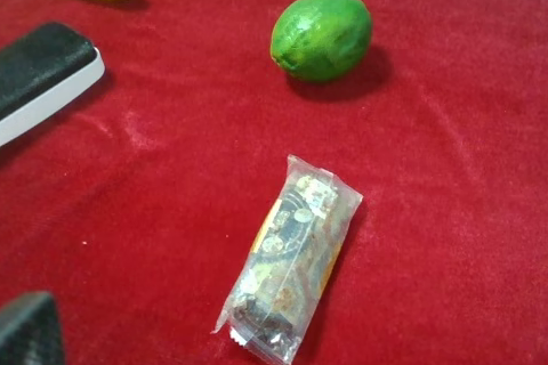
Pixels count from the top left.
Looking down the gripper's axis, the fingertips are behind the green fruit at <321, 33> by 40.8 cm.
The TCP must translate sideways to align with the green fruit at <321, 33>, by 2.2 cm right.
